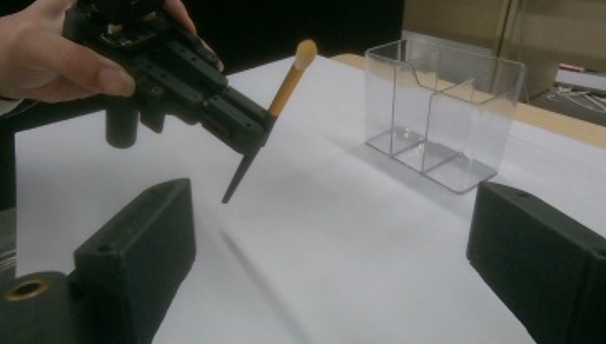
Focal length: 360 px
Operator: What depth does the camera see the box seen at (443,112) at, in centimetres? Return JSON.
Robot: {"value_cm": 29.6}
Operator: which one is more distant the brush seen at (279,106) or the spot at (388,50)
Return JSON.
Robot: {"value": "spot at (388,50)"}
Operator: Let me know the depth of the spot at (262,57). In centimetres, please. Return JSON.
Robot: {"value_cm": 106.5}
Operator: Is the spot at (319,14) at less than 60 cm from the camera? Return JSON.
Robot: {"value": false}
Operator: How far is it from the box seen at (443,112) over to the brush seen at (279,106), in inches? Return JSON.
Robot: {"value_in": 6.2}
